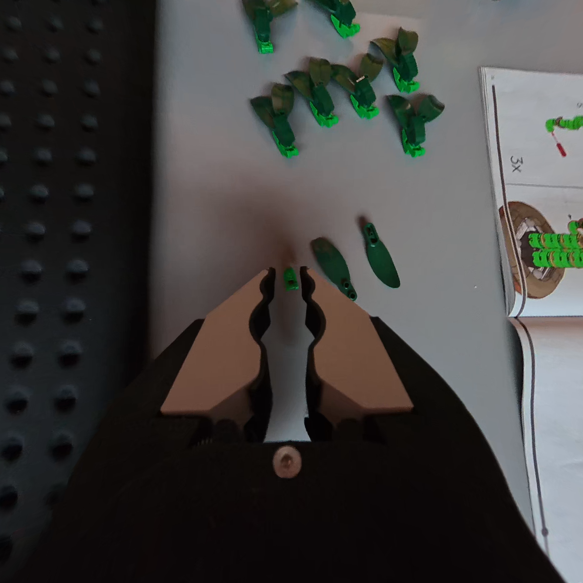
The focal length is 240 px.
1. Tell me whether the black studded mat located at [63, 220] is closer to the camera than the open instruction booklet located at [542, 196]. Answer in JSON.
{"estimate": true}
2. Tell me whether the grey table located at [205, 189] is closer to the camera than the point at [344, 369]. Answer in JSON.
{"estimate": false}
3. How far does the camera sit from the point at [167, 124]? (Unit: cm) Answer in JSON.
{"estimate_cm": 16.8}
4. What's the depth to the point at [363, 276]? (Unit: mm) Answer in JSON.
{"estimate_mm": 167}
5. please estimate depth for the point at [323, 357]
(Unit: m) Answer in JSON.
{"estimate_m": 0.079}
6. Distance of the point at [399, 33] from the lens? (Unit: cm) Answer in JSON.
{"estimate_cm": 18.1}
